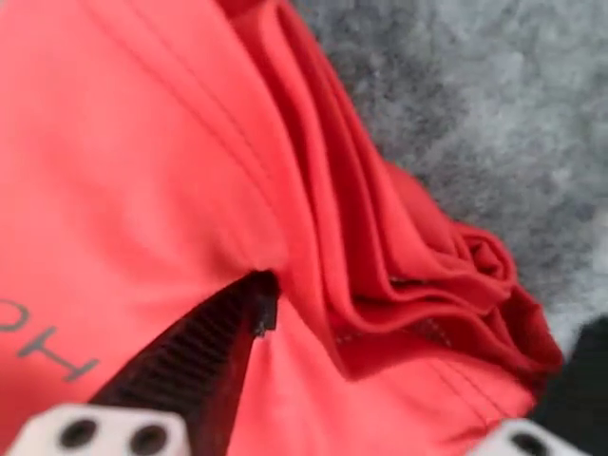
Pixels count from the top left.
measured depth of the spot at pixel (62, 122): 109 mm
the spot at pixel (84, 149) vs the spot at pixel (203, 370) farther: the spot at pixel (84, 149)
depth of the spot at pixel (58, 47): 101 mm
depth at the spot at pixel (175, 425): 74 mm
camera depth of the spot at pixel (275, 295): 122 mm
the spot at pixel (25, 111) depth value: 106 mm
